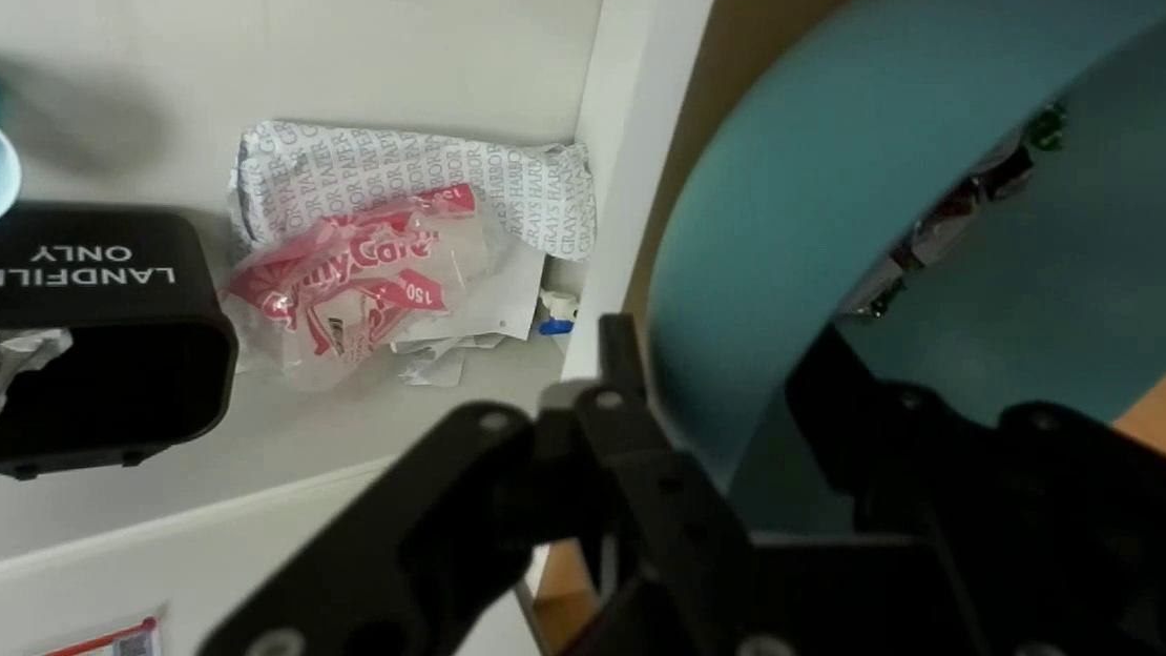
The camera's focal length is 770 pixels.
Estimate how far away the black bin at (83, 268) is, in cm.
57.8
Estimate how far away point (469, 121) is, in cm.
73.8
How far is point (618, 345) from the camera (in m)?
0.148
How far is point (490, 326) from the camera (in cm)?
84.0
